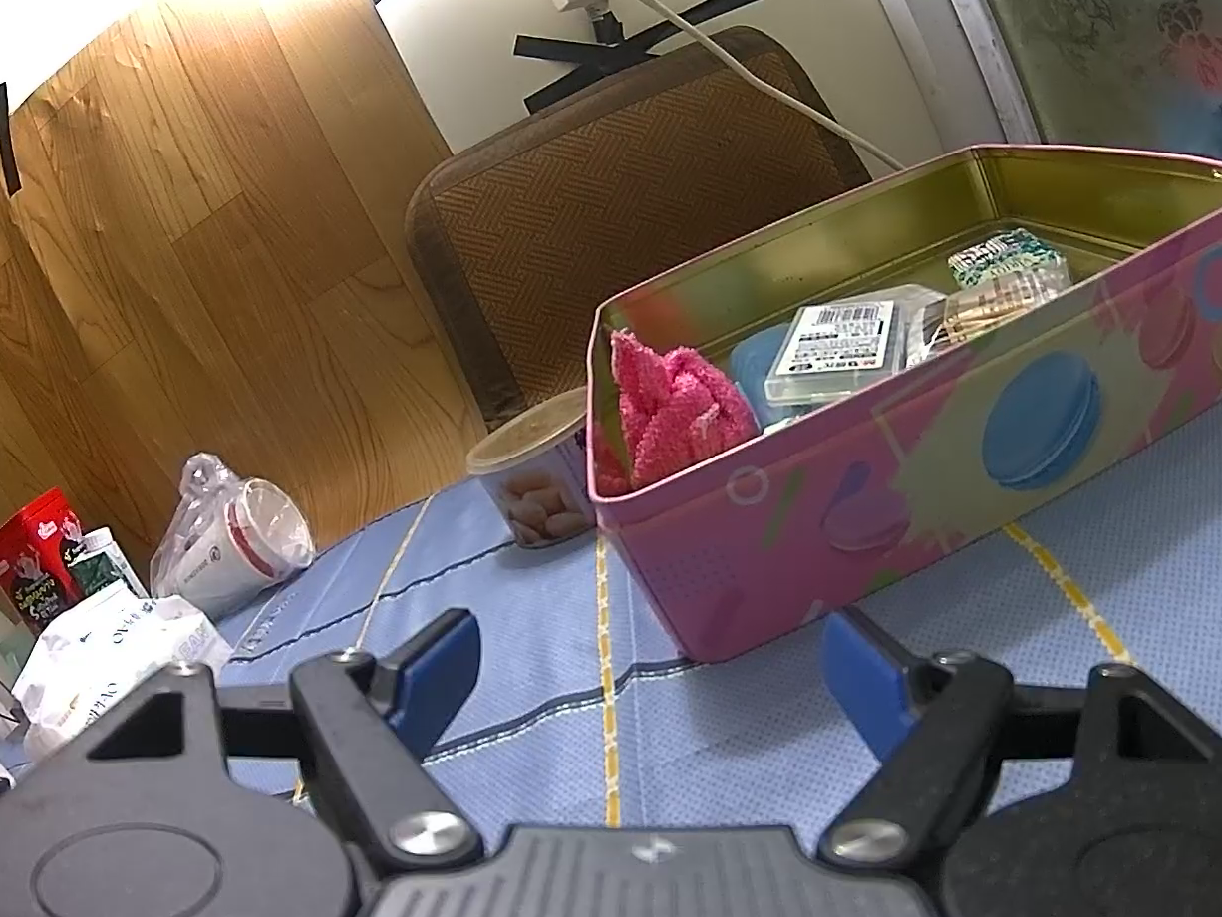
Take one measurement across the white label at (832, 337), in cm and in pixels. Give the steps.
Physical span ≈ 4.5 cm
Edge pixels: (787, 341), (888, 334)
Apparent span = √((888 − 787)² + (341 − 334)²) = 101 px
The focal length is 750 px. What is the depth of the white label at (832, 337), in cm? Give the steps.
Depth = focal length × physical span ÷ apparent span = 750 × 4.5 ÷ 101 = 33.4 cm
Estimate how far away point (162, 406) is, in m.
0.603
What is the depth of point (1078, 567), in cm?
20.0
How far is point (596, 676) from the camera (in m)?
0.270
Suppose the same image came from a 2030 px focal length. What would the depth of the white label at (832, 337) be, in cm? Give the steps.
Depth = focal length × physical span ÷ apparent span = 2030 × 4.5 ÷ 101 = 90.4 cm
